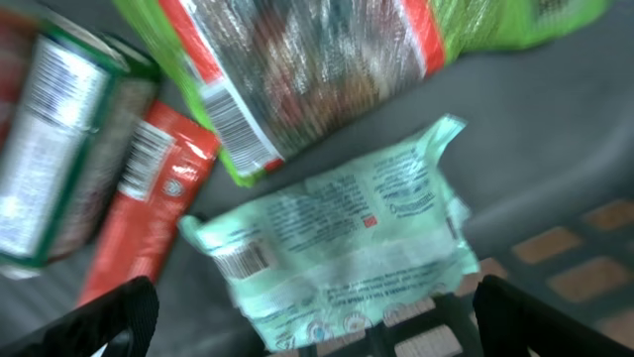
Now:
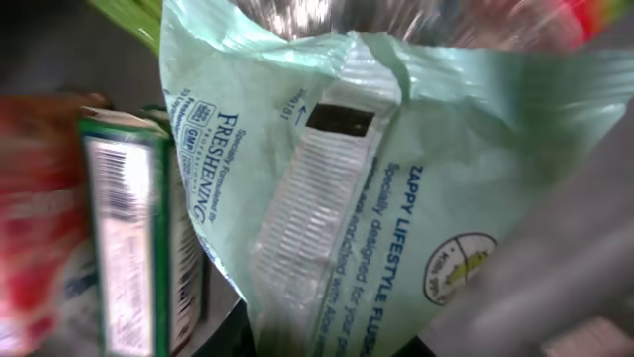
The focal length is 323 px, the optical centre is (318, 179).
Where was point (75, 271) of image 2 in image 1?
out of view
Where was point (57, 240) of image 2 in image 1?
out of view
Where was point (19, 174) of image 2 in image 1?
out of view
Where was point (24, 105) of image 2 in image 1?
out of view
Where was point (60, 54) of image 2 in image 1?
out of view
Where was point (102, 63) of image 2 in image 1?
out of view
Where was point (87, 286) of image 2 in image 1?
out of view
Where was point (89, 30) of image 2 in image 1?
out of view
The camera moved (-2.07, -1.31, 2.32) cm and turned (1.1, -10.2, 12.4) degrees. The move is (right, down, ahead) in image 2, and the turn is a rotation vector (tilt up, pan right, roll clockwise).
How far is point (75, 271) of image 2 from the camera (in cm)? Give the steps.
Same point in image 1: out of view, so can't triangulate
Depth: about 10.5 cm
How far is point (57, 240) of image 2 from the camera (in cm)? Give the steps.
Same point in image 1: out of view, so can't triangulate
Depth: about 9.8 cm
